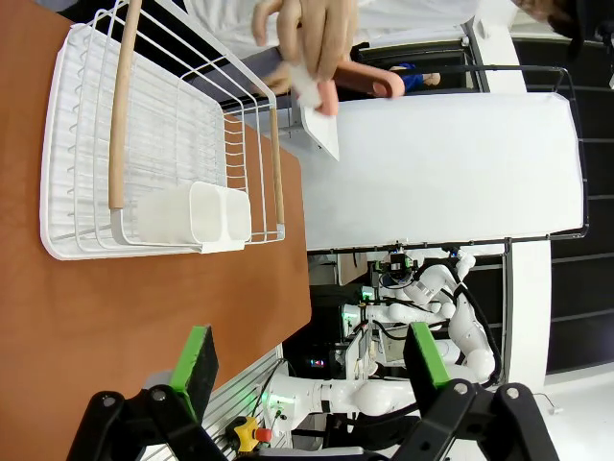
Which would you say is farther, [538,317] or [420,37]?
[420,37]

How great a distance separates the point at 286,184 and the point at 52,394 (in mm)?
899

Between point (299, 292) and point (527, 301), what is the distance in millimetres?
3919

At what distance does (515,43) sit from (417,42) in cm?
139.1

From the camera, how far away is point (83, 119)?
1.235 ft

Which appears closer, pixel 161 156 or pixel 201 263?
pixel 161 156

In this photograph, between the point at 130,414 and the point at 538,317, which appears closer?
the point at 130,414

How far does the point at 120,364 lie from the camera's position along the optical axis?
0.413 meters

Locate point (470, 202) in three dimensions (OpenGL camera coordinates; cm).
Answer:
(83.9, 17.3, -163.3)

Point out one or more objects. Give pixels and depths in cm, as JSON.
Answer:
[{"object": "basket", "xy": [125, 116], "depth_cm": 28.7}, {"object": "white two-part cup holder", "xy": [206, 213], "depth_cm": 42.0}]

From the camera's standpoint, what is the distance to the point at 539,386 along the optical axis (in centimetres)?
361.0

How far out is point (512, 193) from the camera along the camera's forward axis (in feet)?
5.163

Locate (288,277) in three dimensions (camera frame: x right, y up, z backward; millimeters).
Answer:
(-53, -125, -1057)

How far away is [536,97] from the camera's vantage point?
1.515m

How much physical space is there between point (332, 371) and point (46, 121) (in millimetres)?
2095

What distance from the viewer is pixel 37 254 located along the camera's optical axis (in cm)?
31.0

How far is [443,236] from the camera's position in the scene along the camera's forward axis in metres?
1.670

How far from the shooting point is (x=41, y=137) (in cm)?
31.5
